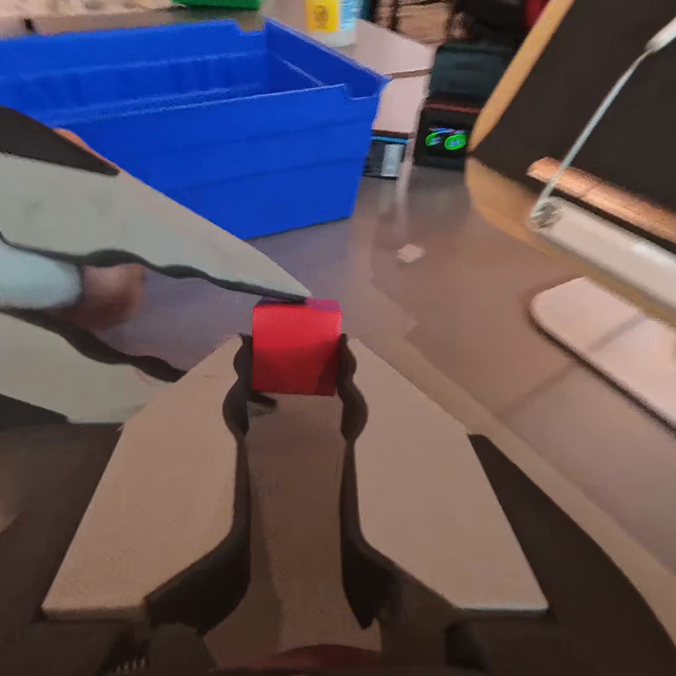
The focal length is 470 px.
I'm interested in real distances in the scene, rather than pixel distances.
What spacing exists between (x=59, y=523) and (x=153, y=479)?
0.052ft

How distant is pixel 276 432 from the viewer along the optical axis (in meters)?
0.237

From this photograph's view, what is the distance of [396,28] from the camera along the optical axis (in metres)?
1.924

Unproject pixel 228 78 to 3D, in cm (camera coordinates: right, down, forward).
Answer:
(-11.1, -24.6, 47.6)

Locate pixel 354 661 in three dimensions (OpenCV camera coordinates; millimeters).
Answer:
(5, 120, 162)

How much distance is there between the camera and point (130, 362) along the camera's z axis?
0.135m

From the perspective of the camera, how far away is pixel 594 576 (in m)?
0.068

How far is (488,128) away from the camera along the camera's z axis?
27.4 cm

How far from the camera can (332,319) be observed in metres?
0.132

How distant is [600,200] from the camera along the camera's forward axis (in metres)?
0.228

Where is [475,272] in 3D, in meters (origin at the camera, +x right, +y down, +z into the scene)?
(0.098, -0.044, 0.363)

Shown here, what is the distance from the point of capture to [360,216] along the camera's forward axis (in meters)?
0.414

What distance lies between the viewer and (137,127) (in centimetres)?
27.2

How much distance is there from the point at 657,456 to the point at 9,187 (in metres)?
0.299

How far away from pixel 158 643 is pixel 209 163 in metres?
0.304
